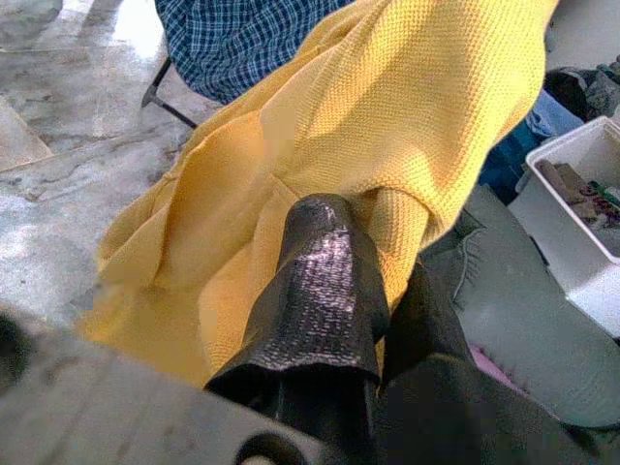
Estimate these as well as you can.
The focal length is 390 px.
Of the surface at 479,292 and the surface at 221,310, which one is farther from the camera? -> surface at 479,292
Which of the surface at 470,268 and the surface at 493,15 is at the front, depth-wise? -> surface at 493,15
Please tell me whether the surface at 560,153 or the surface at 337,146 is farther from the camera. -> surface at 560,153
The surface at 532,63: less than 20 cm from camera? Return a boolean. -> true
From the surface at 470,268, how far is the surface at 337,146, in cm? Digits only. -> 56.5
